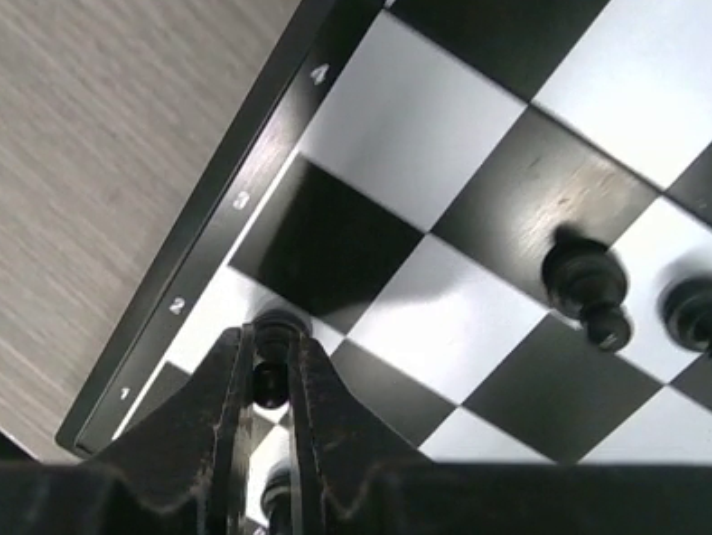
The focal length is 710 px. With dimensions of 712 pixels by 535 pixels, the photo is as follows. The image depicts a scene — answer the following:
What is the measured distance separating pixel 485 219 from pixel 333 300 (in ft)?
0.122

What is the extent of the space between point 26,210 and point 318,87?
0.282 feet

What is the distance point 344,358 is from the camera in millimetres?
164

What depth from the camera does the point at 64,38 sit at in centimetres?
15.1

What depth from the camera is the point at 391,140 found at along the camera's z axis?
14.0 cm

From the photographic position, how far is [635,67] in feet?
0.429

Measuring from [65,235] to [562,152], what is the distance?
0.119 m

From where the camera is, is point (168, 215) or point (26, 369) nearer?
point (168, 215)

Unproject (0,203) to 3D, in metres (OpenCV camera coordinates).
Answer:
(-0.090, -0.016, 0.170)

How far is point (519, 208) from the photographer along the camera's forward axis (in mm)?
144

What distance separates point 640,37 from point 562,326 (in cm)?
6.0

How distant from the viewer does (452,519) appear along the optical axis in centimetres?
3.3

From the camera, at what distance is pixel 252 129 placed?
141mm

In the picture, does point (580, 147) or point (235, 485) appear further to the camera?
point (580, 147)

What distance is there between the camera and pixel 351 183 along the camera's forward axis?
14.4 centimetres

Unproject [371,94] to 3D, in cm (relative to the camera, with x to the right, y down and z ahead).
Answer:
(0.3, -3.3, 13.6)

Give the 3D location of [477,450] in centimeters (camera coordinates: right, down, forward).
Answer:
(2.9, 4.4, 17.3)

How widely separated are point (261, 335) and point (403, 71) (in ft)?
0.205

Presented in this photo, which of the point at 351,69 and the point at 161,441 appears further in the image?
the point at 351,69

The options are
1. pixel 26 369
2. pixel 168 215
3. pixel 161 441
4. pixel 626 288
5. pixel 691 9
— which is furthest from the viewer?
pixel 26 369

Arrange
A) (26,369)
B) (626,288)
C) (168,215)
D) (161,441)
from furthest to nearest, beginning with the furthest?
(26,369) > (168,215) > (626,288) > (161,441)

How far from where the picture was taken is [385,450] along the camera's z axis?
0.280 ft

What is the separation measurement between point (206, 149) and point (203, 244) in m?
0.023
